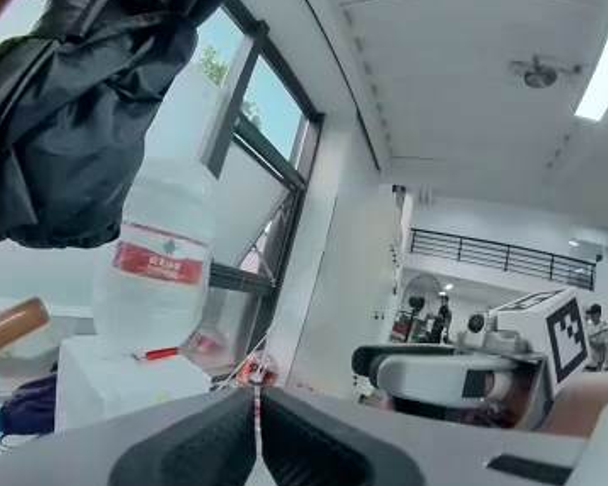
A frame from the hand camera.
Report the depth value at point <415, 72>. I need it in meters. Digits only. 1.74
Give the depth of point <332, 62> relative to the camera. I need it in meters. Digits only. 1.62
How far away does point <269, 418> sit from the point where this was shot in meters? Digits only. 0.09
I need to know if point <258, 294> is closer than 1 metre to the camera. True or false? False.
